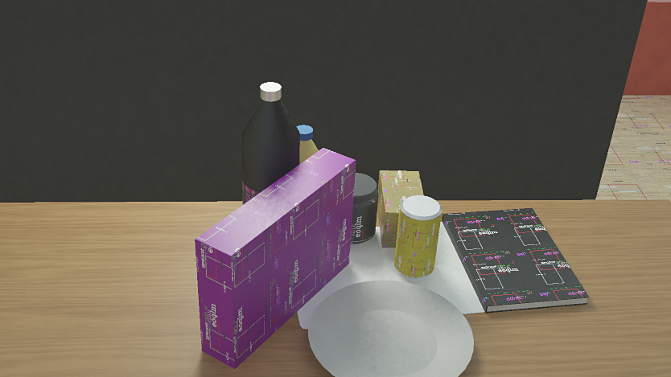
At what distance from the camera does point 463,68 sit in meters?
1.74

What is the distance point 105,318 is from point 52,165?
26.37 inches

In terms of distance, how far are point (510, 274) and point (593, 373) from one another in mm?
217

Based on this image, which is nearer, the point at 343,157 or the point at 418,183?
the point at 343,157

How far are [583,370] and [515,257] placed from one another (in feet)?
0.80

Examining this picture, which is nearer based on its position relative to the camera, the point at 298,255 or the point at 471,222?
the point at 298,255

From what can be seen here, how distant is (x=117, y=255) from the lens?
1363 millimetres

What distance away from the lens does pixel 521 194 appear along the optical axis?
1.93m

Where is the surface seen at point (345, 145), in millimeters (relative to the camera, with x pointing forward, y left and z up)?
(1824, -22, 93)

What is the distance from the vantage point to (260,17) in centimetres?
164.7

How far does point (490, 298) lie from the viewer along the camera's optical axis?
4.231ft

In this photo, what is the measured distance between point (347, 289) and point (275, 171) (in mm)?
217

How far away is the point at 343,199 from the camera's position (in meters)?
1.27

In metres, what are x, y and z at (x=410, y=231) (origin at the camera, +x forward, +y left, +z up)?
(1.294, -0.117, -0.066)

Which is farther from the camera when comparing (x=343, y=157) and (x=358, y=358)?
(x=343, y=157)

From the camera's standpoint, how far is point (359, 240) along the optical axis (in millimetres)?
1405

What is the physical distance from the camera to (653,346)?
1236 millimetres
